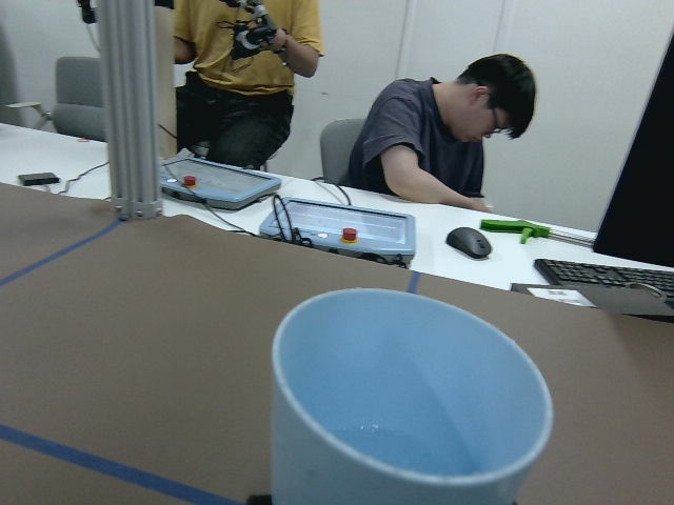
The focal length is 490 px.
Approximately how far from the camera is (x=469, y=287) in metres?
0.607

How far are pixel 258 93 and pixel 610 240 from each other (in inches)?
51.36

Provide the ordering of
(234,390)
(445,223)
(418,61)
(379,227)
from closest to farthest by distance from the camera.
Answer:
(234,390) < (379,227) < (445,223) < (418,61)

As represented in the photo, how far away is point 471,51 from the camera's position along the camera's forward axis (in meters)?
2.119

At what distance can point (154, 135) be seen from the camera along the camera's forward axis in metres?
0.651

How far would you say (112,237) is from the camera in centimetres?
62.6

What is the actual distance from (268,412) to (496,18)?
2142 mm

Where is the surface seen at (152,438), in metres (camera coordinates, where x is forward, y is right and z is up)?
(0.335, -0.128, -0.130)

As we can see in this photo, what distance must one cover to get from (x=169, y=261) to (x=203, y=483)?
1.076 ft

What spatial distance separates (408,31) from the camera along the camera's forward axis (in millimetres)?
2140

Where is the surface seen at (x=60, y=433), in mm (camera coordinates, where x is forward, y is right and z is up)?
(329, -188, -125)

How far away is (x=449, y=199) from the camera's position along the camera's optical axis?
124.6 cm

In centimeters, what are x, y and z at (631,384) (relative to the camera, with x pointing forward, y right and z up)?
(45.6, 27.7, -12.6)

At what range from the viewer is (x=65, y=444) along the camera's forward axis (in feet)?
1.056

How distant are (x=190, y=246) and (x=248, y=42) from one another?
3.043ft

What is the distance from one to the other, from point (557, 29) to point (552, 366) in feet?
6.523

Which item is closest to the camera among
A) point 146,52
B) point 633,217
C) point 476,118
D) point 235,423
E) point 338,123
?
point 235,423

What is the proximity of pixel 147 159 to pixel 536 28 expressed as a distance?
192.9 centimetres

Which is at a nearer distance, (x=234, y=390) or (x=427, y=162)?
(x=234, y=390)

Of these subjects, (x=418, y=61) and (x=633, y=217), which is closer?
(x=633, y=217)

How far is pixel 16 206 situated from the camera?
2.230ft

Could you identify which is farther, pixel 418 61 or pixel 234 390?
pixel 418 61

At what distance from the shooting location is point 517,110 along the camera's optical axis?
1227 millimetres
